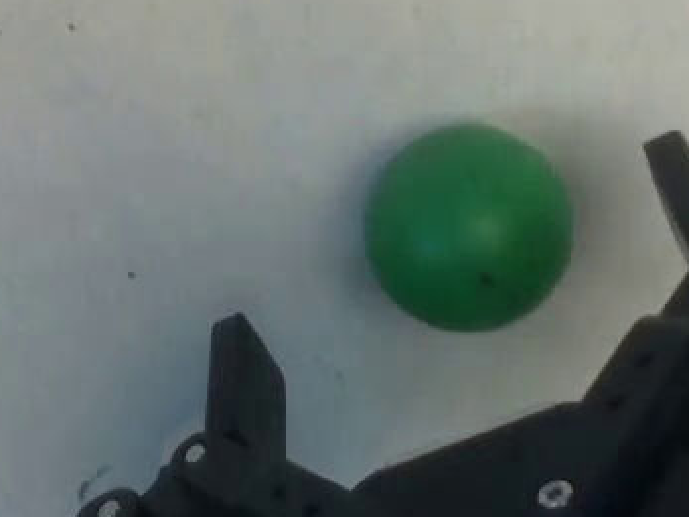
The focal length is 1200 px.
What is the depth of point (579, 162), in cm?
27.1
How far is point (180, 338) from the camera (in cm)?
30.3
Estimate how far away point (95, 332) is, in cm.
30.2
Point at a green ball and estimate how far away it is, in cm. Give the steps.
Position in the image: (468, 225)
Endpoints: (364, 226), (571, 226)
Size in the image = 571 - 364 = 207 px
Real size ≈ 4.3 cm
Depth = focal length · real size / size in the image = 1200 · 4.3 / 207 = 24.9 cm
